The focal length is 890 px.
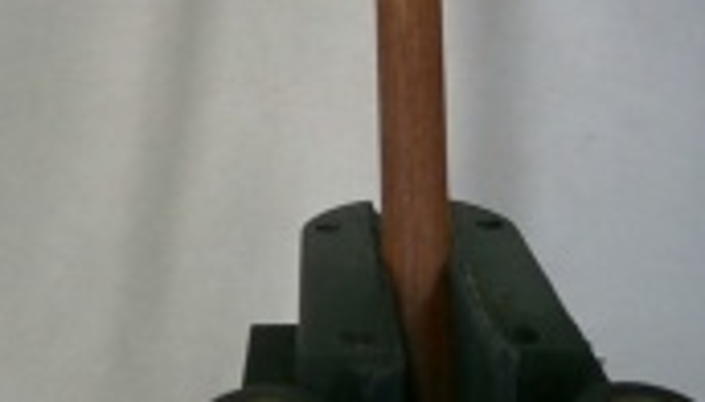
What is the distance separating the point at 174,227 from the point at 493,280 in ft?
0.282

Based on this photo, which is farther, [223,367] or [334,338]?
[223,367]

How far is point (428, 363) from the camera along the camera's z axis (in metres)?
0.090

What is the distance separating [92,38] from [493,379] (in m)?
0.120

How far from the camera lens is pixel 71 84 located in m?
0.166

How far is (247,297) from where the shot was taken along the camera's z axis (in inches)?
6.20

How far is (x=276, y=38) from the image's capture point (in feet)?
0.554

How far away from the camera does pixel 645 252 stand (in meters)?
0.161

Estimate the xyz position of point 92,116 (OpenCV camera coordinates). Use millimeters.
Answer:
(-49, -16, 165)

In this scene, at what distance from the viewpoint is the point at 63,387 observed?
153 millimetres

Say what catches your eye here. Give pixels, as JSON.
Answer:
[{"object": "stick", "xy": [407, 30]}]

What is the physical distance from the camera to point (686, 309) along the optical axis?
0.519 feet

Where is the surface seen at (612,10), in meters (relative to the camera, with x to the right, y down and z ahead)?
(0.049, -0.036, 0.171)

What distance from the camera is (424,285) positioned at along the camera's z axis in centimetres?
9.3

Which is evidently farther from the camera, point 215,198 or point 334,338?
point 215,198

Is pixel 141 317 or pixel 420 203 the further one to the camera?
pixel 141 317

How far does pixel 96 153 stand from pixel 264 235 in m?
0.035

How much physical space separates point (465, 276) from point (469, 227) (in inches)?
0.44
